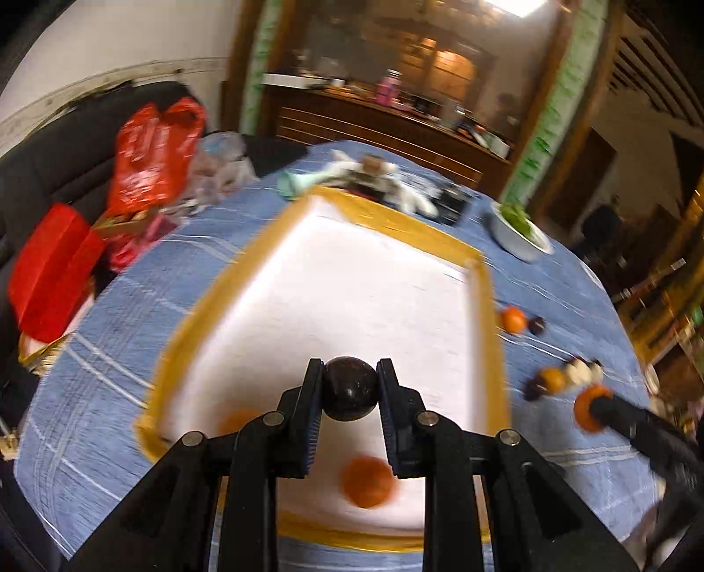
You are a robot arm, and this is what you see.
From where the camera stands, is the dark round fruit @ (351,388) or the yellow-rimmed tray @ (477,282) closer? Comparing the dark round fruit @ (351,388) with the yellow-rimmed tray @ (477,282), the nearer to the camera is the dark round fruit.
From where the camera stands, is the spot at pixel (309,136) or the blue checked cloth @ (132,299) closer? Comparing the spot at pixel (309,136) with the blue checked cloth @ (132,299), the nearer to the camera is the blue checked cloth @ (132,299).
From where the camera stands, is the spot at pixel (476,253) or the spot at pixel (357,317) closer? Comparing the spot at pixel (476,253) with the spot at pixel (357,317), the nearer to the camera is the spot at pixel (357,317).
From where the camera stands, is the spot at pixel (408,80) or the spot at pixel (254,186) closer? Comparing the spot at pixel (408,80) with the spot at pixel (254,186), the nearer to the camera is the spot at pixel (254,186).
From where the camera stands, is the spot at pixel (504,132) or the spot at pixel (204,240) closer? Comparing the spot at pixel (504,132) with the spot at pixel (204,240), the nearer to the camera is the spot at pixel (204,240).
